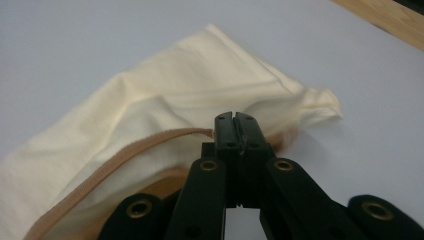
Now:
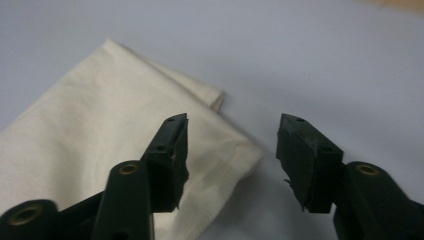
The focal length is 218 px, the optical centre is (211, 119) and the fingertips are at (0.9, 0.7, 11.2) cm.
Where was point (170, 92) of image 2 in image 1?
[258, 70]
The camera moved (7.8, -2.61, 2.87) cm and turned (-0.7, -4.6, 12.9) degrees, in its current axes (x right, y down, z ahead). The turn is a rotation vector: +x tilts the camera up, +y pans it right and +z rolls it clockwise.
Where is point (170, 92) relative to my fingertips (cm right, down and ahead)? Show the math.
Match in image 1: (258, 70)
Lens distortion: small
Corrected for the turn = (258, 70) rotated by (0.7, 4.6, -12.9) degrees = (264, 55)
Disparity in x = 264 − 170 = 94 px
Pixels from centre = 264 − 211 = 53 px
Depth = (focal length × move right − pixels from centre × move ahead) / disparity = (218 × 7.8 − 53 × 2.87) / 94 = (1700.4 − 152.11) / 94 = 1548.29 / 94 = 16.5 cm
Right of the camera = (x − centre x) × depth / focal length = (170 − 211) × 16.5 / 218 = -3.1 cm
Down from the camera = (y − centre y) × depth / focal length = (92 − 119) × 16.5 / 218 = -2.0 cm
From the fingertips = (right, down, depth) − fingertips = (-3.1, -2.0, 16.5) − (0.9, 0.7, 11.2) = (-4.0, -2.7, 5.3) cm
Between the fingers? no
